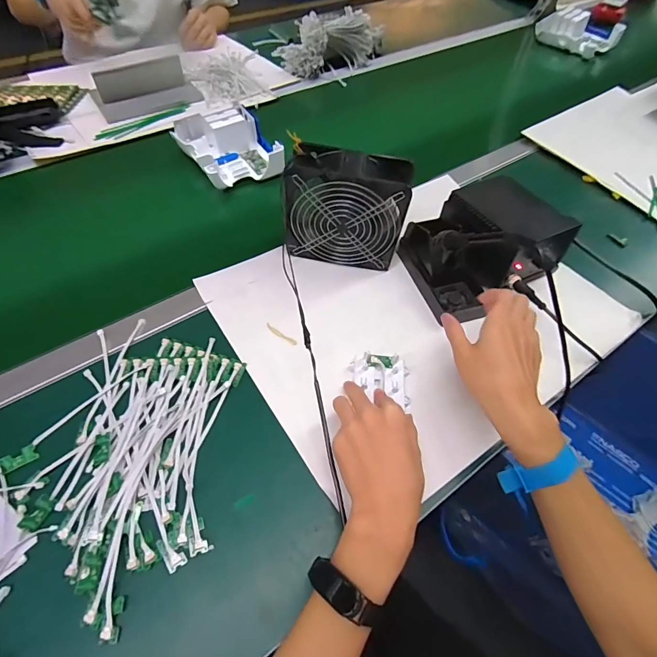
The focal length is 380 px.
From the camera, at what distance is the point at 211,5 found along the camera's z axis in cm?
103.0

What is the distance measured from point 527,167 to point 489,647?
0.87m

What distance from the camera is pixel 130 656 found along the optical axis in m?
0.31

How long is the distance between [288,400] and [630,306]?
0.49 meters

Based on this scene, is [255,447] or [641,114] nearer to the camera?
[255,447]

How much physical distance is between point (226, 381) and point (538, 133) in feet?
2.86

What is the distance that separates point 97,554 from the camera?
336 millimetres

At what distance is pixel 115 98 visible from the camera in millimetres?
741

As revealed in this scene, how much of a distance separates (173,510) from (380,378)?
0.25 m

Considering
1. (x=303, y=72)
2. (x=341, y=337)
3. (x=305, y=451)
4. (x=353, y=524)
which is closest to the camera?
(x=353, y=524)

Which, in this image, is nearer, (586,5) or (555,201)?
(555,201)

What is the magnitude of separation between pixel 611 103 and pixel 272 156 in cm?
73.2

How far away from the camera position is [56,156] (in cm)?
65.0

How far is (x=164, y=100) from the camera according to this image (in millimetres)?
782

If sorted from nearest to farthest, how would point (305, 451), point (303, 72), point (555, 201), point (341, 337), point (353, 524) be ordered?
point (353, 524) < point (305, 451) < point (341, 337) < point (555, 201) < point (303, 72)

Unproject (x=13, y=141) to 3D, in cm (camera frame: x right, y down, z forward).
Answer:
(-54.2, -32.0, 64.8)

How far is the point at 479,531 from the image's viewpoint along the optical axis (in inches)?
30.16

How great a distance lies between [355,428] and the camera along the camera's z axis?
0.34m

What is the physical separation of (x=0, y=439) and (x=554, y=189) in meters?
0.89

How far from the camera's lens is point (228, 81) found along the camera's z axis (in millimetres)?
794

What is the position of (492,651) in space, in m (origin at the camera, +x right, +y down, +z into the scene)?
(0.284, 0.560, 0.673)

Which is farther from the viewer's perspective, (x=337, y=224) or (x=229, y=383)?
(x=337, y=224)

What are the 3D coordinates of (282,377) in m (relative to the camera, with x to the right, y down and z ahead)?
(-0.054, 0.058, 0.452)
